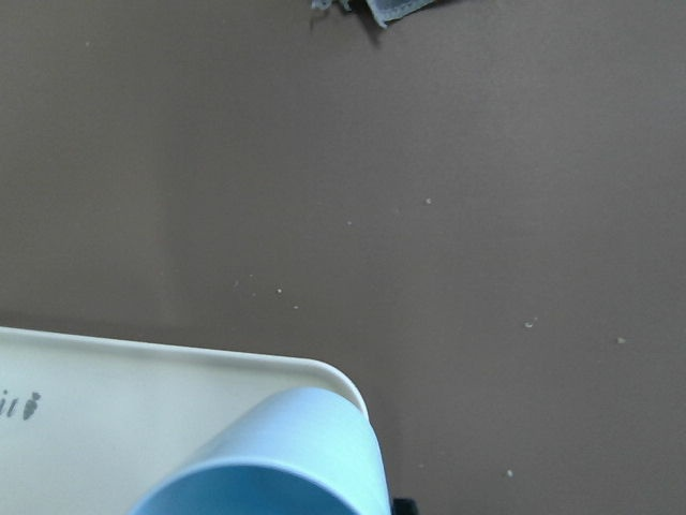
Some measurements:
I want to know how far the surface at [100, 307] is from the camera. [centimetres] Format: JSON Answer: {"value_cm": 26}
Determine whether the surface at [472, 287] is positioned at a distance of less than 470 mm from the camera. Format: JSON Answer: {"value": true}
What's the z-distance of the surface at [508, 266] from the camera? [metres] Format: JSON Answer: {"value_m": 0.25}
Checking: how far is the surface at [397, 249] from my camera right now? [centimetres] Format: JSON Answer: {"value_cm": 25}
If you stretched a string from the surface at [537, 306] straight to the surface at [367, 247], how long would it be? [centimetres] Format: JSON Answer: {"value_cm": 9}
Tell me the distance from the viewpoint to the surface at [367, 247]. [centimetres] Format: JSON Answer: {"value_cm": 25}
